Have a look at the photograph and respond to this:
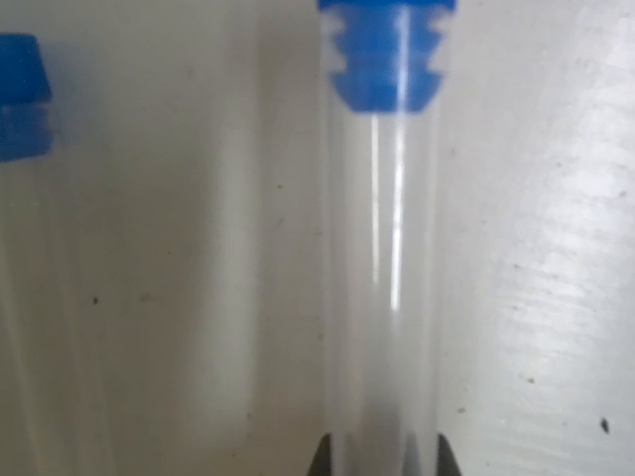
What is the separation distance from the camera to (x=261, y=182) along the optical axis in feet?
0.316

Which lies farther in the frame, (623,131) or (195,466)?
(195,466)

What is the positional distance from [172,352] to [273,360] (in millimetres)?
23

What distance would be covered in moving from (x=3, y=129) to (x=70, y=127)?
11 mm

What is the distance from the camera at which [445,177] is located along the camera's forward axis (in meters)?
0.089

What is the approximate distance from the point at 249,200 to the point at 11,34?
0.167ft

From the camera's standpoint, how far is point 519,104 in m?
0.083

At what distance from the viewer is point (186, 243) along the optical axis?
10.3cm

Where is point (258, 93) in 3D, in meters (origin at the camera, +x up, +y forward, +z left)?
(0.027, 0.092, 0.011)

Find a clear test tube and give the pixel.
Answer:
[387,253]

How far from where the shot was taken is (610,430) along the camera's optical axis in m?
0.097

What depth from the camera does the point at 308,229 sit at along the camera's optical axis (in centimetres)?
9.7

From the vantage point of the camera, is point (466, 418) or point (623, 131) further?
point (466, 418)

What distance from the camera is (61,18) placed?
0.095 meters

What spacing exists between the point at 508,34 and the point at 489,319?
0.179 feet

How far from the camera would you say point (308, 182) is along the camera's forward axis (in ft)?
0.310

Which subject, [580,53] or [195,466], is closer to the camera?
[580,53]

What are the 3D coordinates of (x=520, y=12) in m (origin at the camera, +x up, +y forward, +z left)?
(0.040, 0.079, -0.038)
